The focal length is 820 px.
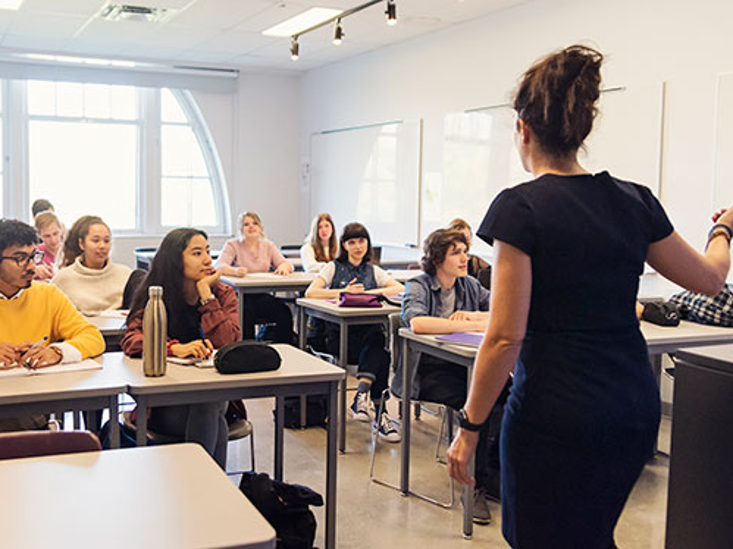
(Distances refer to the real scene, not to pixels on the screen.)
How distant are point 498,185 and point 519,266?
547 centimetres

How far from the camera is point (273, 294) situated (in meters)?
6.70

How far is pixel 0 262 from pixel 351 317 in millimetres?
2130

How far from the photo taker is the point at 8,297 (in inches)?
117

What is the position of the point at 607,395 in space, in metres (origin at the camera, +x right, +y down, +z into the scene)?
(0.46, 0.23, 1.57)

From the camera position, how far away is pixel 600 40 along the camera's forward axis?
594cm

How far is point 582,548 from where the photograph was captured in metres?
1.60

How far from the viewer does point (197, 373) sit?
2784mm

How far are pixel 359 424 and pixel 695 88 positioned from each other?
3023 millimetres

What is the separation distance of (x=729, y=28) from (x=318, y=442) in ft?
11.6

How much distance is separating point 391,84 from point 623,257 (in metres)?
7.28

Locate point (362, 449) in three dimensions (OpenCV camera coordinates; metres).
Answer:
(-0.02, 0.97, 4.52)

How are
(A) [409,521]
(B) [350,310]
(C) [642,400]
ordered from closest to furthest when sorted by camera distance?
1. (C) [642,400]
2. (A) [409,521]
3. (B) [350,310]

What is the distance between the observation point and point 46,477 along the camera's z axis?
169cm

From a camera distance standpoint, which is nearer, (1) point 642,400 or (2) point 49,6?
(1) point 642,400

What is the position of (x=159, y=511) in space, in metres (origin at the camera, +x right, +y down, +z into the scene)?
(-0.38, 0.44, 1.51)

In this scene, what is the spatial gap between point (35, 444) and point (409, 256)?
21.6 feet

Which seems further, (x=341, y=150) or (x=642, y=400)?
(x=341, y=150)

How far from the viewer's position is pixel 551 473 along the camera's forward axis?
1589 mm

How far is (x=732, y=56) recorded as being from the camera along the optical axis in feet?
16.4

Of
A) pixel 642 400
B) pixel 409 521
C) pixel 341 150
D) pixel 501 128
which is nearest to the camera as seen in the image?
pixel 642 400

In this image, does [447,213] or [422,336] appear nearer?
[422,336]

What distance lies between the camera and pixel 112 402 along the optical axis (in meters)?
2.57
